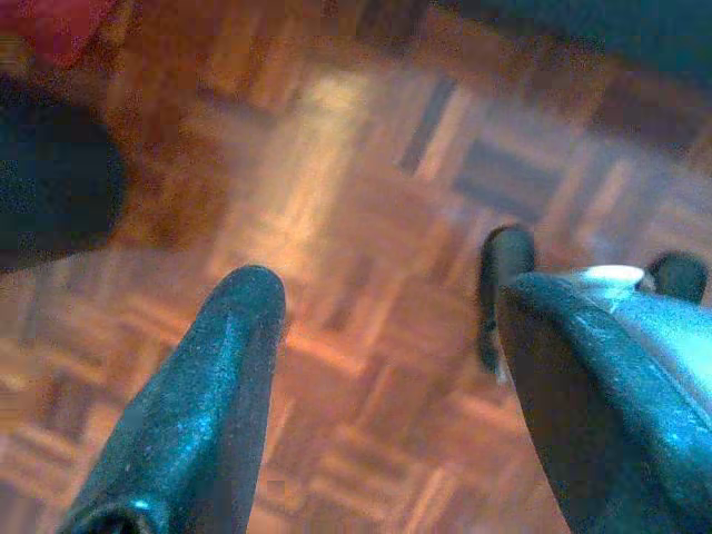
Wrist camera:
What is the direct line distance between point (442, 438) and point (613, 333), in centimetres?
~64.4 cm
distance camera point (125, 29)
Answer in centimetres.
Looks like 61.8 cm.
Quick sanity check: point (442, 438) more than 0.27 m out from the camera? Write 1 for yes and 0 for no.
1
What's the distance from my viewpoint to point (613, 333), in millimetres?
I'd estimate 69 mm.
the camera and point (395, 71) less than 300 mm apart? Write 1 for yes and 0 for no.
0
